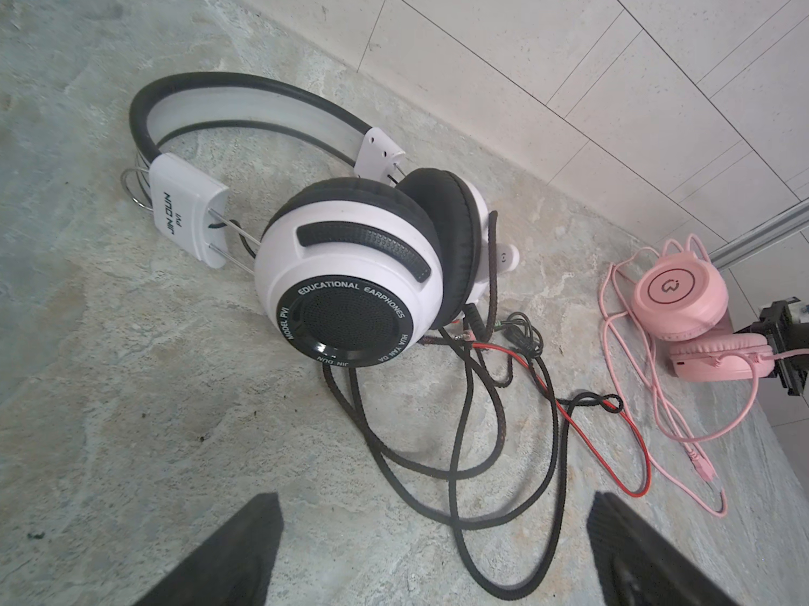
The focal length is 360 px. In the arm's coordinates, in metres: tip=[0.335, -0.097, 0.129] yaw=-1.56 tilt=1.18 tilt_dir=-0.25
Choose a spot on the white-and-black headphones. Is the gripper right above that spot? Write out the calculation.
White-and-black headphones: pixel (361, 273)
Where the gripper would land: (298, 552)
Offset right in the image ≈ -0.018 m, after correcting for the viewing angle (in raw pixels, the point is right of the landing spot)
Offset up in the image ≈ 0.090 m
Image right, in the arm's axes = (cos(yaw), sin(yaw)) = (cos(-1.56), sin(-1.56)) = (0.011, -1.000)
Image up, in the arm's axes = (-sin(yaw), cos(yaw)) = (1.000, 0.011)
Move = offset right * image right + offset up * image up = -0.018 * (0.011, -1.000) + 0.090 * (1.000, 0.011) = (0.090, 0.019) m
Target = tip + move = (0.335, -0.097) + (0.090, 0.019) = (0.425, -0.078) m
Length of the move = sqrt(0.090^2 + 0.019^2) = 0.092 m
Lined up (within 0.02 m)? 0.092 >= 0.02, so no
